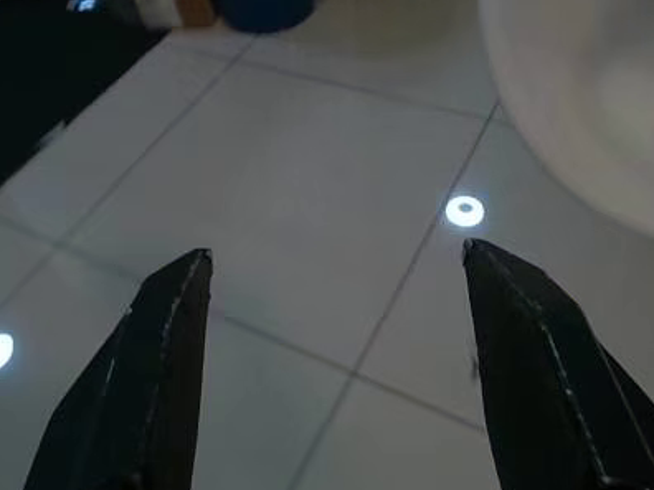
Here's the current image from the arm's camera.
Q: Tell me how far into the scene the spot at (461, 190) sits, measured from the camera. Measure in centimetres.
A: 104.9 cm
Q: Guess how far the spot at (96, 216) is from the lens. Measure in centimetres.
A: 108.5 cm
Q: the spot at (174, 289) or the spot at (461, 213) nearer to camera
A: the spot at (174, 289)
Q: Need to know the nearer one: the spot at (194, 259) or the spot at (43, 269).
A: the spot at (194, 259)
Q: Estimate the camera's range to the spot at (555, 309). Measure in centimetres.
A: 8.7 cm
